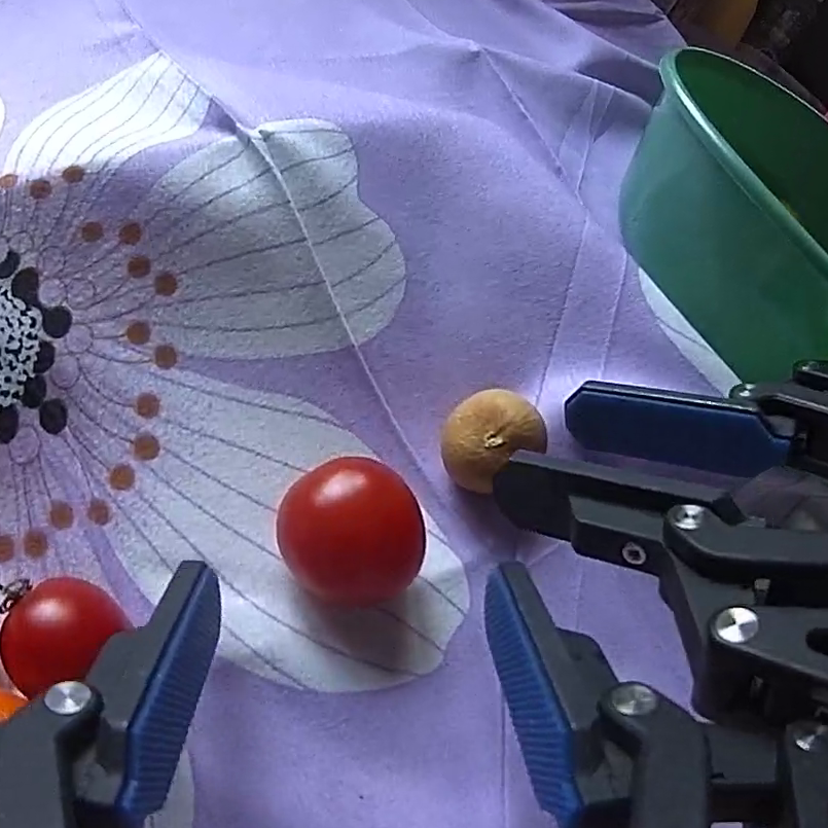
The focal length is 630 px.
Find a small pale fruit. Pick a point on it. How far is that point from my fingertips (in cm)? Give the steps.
Where the fingertips would meet: pixel (363, 583), depth: about 13.1 cm
Small pale fruit: pixel (490, 426), depth: about 15.0 cm
Forward = object depth - fingertip depth = 15.0 - 13.1 = 1.9 cm
Right of the fingertips: about 3.0 cm
Down from the fingertips: about -3.3 cm
Distance = sqrt(forward^2 + right^2 + down^2) = sqrt(1.9^2 + 3.0^2 + (-3.3)^2) = 4.8 cm
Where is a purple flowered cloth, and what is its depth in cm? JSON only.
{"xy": [9, 258], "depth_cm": 13.7}
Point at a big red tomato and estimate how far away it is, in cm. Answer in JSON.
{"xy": [61, 620], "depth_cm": 10.2}
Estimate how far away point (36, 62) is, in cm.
20.0
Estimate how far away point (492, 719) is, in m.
0.132
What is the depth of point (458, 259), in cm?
17.9
